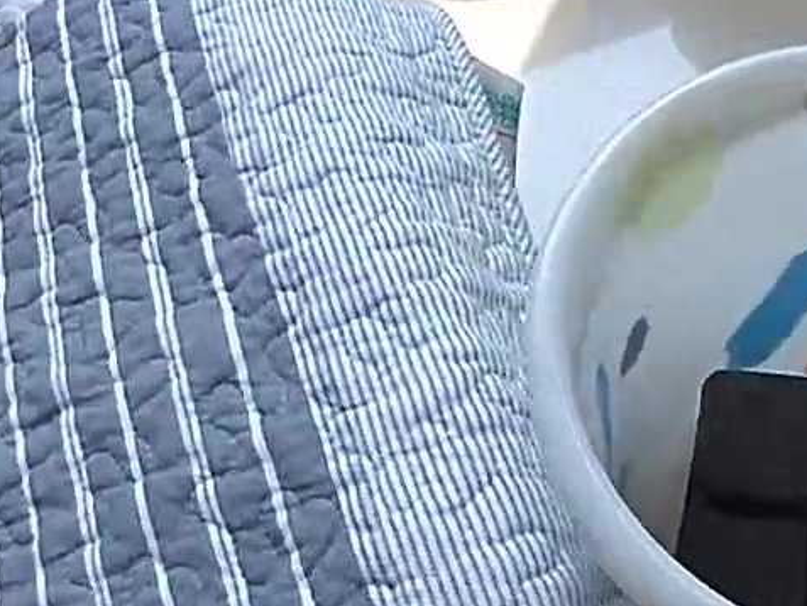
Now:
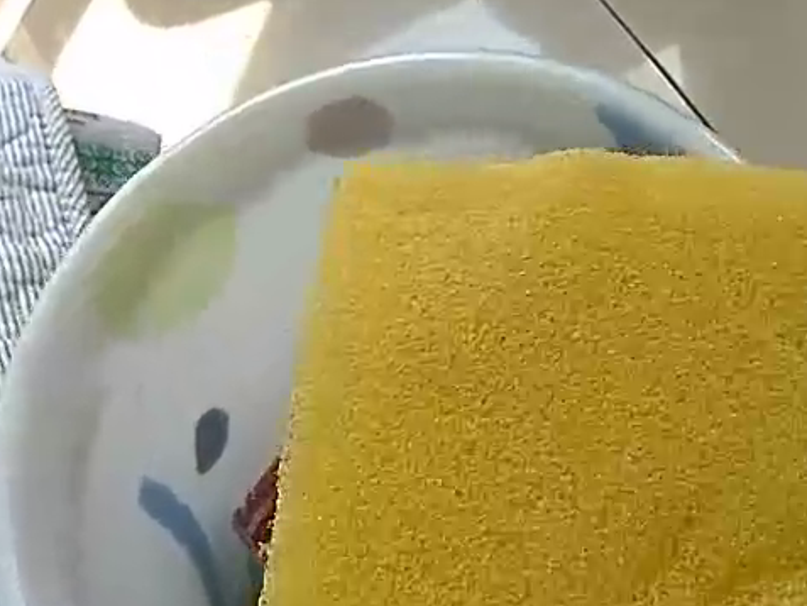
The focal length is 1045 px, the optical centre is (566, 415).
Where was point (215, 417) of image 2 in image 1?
[642, 325]
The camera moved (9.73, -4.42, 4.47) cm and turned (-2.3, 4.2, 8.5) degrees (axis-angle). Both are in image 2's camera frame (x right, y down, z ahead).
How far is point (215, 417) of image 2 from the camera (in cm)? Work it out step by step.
Match in image 1: (642, 325)
Lens distortion: too large to triangulate
Depth ≈ 28.4 cm
